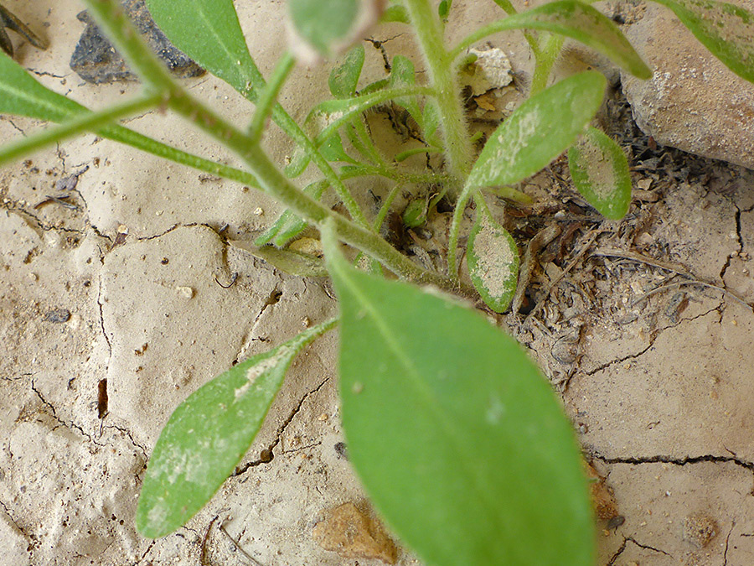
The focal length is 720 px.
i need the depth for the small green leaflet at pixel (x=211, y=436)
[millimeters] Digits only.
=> 96
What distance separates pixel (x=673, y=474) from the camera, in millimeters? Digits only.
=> 114
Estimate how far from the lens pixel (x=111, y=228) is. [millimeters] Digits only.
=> 144
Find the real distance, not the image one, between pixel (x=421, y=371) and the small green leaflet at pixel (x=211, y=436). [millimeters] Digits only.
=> 36
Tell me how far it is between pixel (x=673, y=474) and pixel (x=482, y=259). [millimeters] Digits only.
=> 45
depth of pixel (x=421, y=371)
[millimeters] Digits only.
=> 76
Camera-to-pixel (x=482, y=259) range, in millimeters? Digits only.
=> 120
